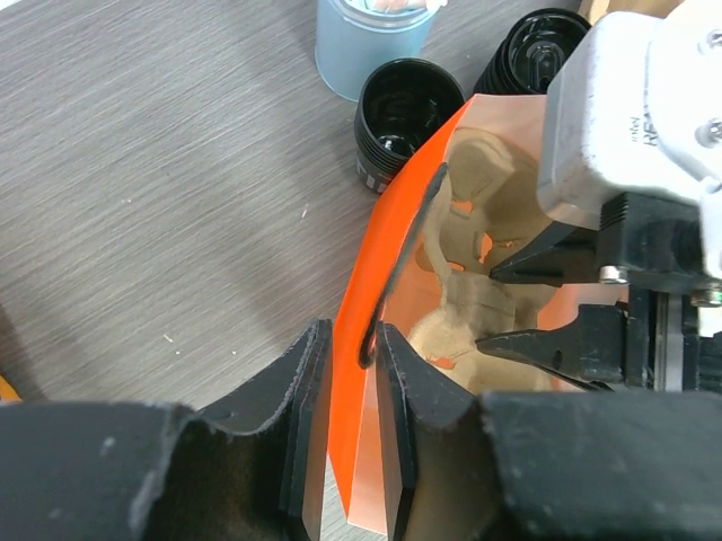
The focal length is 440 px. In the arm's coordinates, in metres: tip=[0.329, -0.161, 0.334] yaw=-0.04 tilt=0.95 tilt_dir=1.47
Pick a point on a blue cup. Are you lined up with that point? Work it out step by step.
Blue cup: pixel (357, 40)
Where the gripper would land if lowered straight down: (325, 311)
Gap right in the image: about 0.021 m
Gap up in the image: about 0.225 m
Image right, in the arm's axes = (cos(yaw), sin(yaw)) = (cos(-0.04), sin(-0.04)) = (0.999, -0.040)
Image up, in the arm's axes = (-sin(yaw), cos(yaw)) = (0.040, 0.999)
Move = gap right * image right + gap up * image up = 0.021 * (0.999, -0.040) + 0.225 * (0.040, 0.999) = (0.030, 0.224) m
Goal = tip + move = (0.329, -0.161) + (0.030, 0.224) = (0.359, 0.063) m
Length of the move = sqrt(0.030^2 + 0.224^2) = 0.226 m
Lined up (within 0.02 m)? 0.226 >= 0.02, so no
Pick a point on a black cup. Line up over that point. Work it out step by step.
Black cup: pixel (410, 98)
Where the gripper would land if lowered straight down: (325, 311)
Gap right in the image: about 0.065 m
Gap up in the image: about 0.178 m
Image right, in the arm's axes = (cos(yaw), sin(yaw)) = (cos(-0.04), sin(-0.04)) = (0.999, -0.040)
Image up, in the arm's axes = (-sin(yaw), cos(yaw)) = (0.040, 0.999)
Move = gap right * image right + gap up * image up = 0.065 * (0.999, -0.040) + 0.178 * (0.040, 0.999) = (0.072, 0.175) m
Goal = tip + move = (0.329, -0.161) + (0.072, 0.175) = (0.401, 0.014) m
Length of the move = sqrt(0.072^2 + 0.175^2) = 0.189 m
Lined up to begin with (within 0.02 m)? 0.189 >= 0.02, so no
